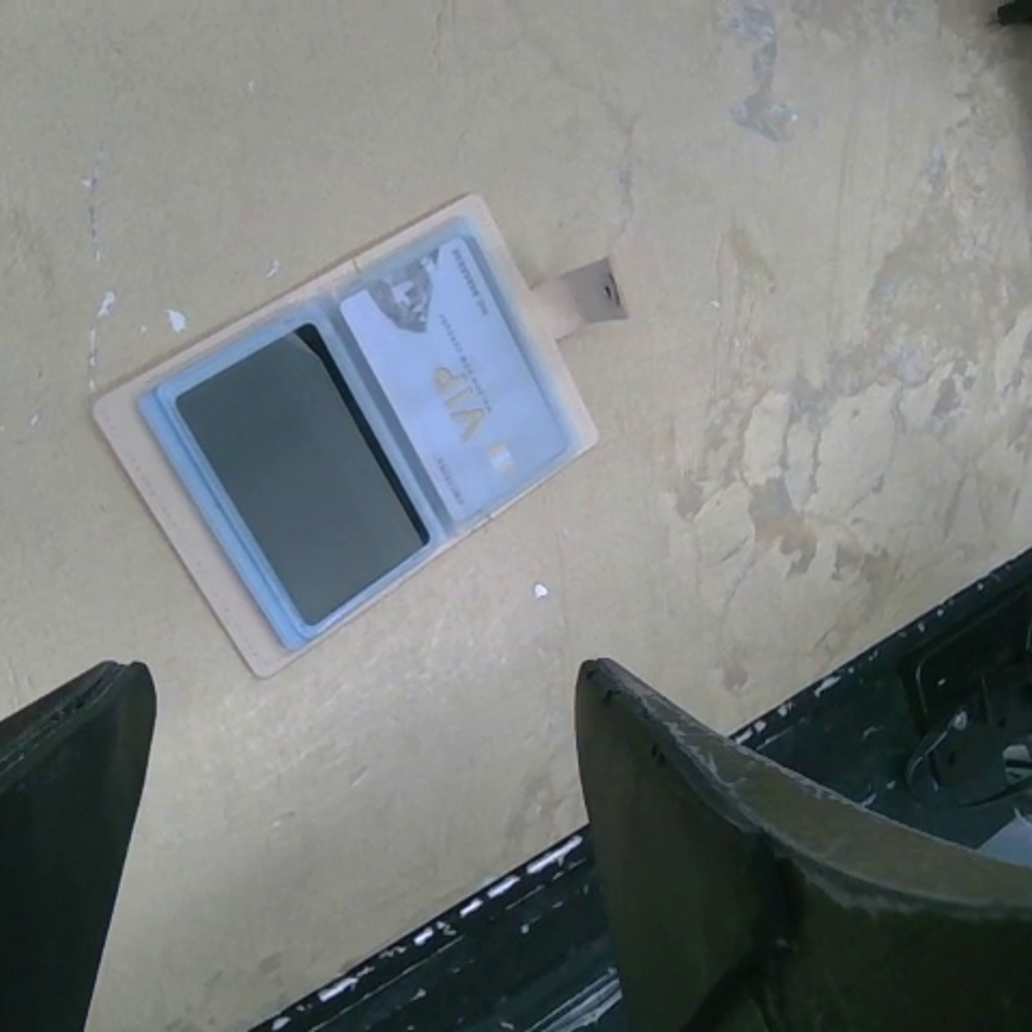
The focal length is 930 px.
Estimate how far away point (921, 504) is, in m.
0.445
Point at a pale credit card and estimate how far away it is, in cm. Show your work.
Pixel: (431, 327)
Opposite edges: (397, 262), (517, 488)
Size in pixels = sqrt((517 - 397)^2 + (488 - 262)^2) = 256 px
True size: about 9.0 cm
Distance = focal length * true size / size in pixels = 930 * 9.0 / 256 = 32.7 cm
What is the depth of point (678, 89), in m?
0.372
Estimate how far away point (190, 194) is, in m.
0.291
